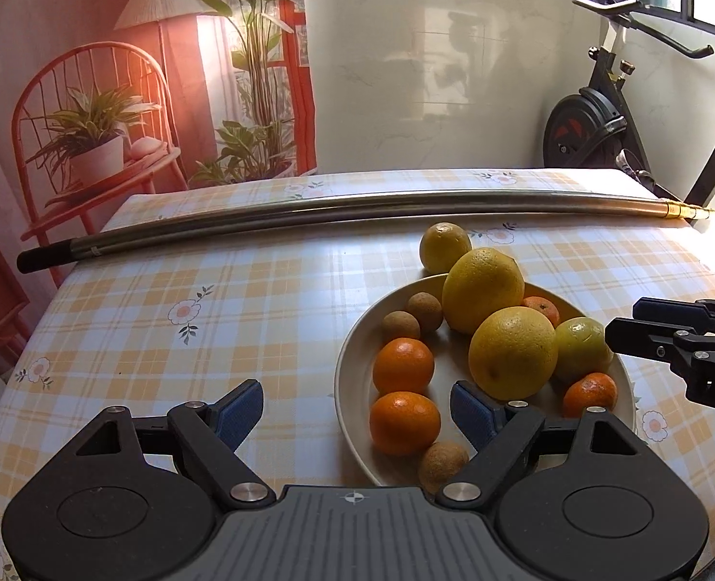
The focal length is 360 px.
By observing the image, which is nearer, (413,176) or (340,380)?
(340,380)

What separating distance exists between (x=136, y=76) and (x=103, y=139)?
165 mm

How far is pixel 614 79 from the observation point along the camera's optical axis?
0.82 metres

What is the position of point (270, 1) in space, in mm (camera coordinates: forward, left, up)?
(775, 248, 840)

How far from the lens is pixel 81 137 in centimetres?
57.5

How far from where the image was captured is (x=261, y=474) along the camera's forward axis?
0.610 ft

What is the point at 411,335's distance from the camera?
9.26 inches

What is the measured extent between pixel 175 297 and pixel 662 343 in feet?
1.19

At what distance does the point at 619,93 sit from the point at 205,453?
137.0 cm

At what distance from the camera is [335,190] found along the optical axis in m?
0.45

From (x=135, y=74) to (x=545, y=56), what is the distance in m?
1.51

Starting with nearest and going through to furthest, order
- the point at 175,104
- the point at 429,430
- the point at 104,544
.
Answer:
the point at 104,544 < the point at 429,430 < the point at 175,104

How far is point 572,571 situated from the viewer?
0.03 m

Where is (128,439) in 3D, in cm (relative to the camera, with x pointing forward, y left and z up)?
(6.9, 5.6, -3.6)

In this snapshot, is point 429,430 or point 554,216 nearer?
point 429,430

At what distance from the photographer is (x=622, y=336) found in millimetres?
148

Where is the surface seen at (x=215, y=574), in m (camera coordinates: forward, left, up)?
(0.036, 0.020, -0.040)

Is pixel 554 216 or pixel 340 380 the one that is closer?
pixel 340 380

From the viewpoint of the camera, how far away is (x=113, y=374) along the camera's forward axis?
0.24m

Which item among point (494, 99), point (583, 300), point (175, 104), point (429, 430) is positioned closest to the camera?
point (429, 430)

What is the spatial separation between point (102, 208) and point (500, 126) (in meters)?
1.51

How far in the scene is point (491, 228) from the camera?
14.75 inches
